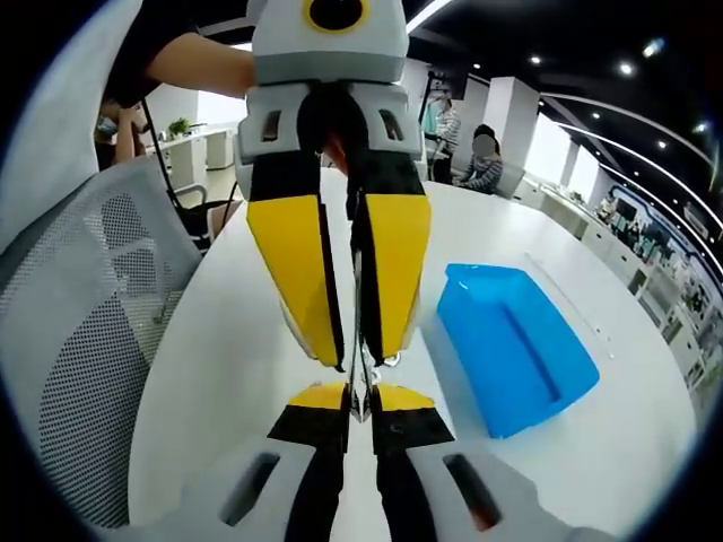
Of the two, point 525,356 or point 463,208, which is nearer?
point 525,356

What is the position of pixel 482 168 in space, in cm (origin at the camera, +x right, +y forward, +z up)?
(106.9, 177.6, 95.1)

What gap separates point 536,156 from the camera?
357.9cm

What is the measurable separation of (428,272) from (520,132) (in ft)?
15.080

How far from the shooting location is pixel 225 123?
10.832 ft

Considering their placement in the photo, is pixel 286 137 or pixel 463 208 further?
pixel 463 208

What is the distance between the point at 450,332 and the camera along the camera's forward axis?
0.216m

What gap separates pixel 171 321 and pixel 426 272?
0.302 meters

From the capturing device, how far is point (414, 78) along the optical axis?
3166mm

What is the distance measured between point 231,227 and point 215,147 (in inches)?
162.37

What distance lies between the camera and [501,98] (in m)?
2.807

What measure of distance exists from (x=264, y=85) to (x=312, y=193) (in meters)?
0.084

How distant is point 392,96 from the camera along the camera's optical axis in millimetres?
93

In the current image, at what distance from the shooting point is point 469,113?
11.347 ft

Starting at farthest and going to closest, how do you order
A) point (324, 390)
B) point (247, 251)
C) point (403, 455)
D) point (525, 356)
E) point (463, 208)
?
point (463, 208) > point (247, 251) > point (525, 356) > point (324, 390) > point (403, 455)

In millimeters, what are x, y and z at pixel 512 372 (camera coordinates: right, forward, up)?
(145, 185, -93)

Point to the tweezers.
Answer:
[364, 375]

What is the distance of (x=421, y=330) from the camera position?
221 mm
